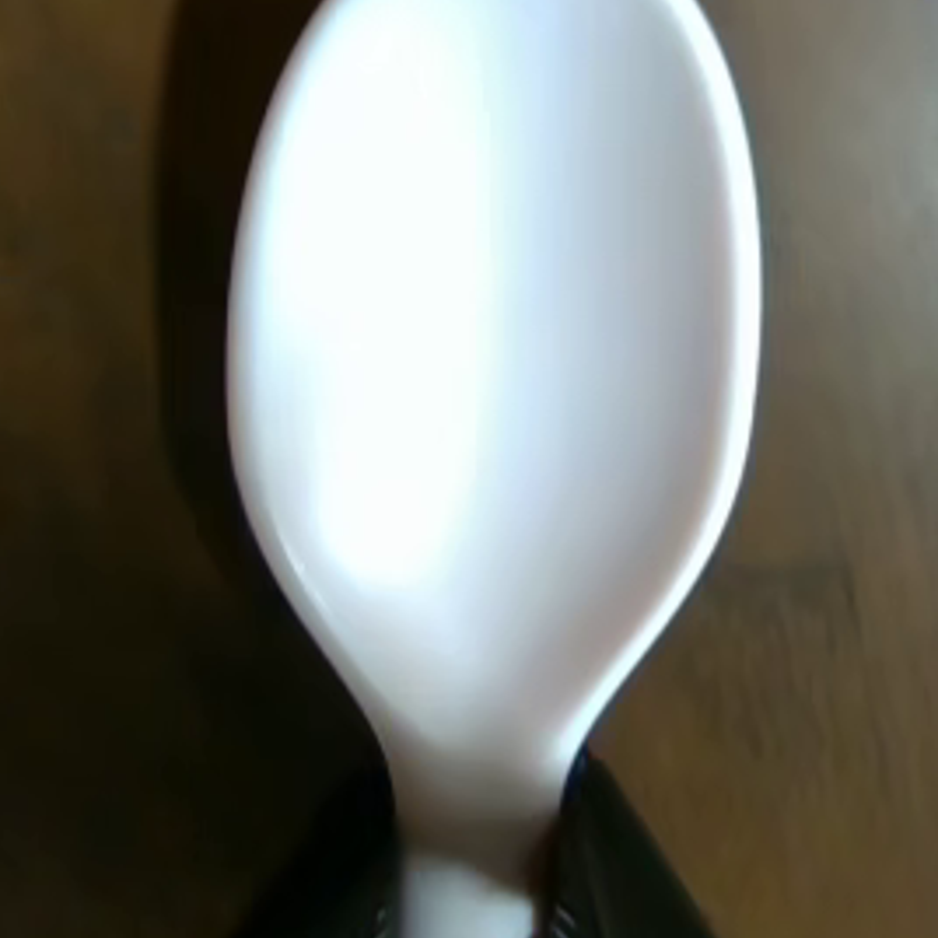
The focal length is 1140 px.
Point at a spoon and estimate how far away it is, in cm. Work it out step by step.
Position in the image: (495, 246)
Edges: (239, 477), (736, 477)
Span in the image = 736 − 239 = 497 px
Real span ≈ 3.3 cm
Distance from the camera = focal length × real span ÷ span in the image = 1140 × 3.3 ÷ 497 = 7.6 cm
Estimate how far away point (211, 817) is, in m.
0.096
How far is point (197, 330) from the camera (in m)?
0.077
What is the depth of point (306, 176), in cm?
6.8
